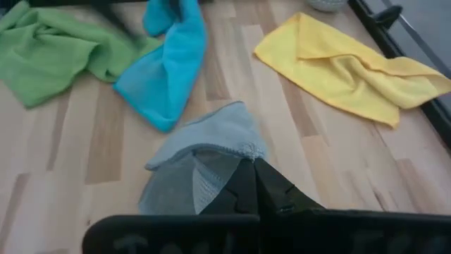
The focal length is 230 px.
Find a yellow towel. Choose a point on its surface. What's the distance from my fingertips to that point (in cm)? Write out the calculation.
Where the fingertips would meet: pixel (249, 167), depth ≈ 10.9 cm
Yellow towel: pixel (367, 84), depth ≈ 39.4 cm
Forward = object depth - fingertip depth = 39.4 - 10.9 = 28.5 cm
Right of the fingertips ≈ 23.4 cm
Down from the fingertips ≈ -9.5 cm
Distance = √(forward² + right² + down²) = √(28.5² + 23.4² + (-9.5)²) = 38.1 cm
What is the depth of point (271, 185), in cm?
7.6
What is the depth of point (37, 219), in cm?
27.7
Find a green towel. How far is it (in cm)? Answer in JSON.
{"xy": [53, 46], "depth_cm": 38.6}
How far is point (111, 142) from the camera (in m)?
0.332
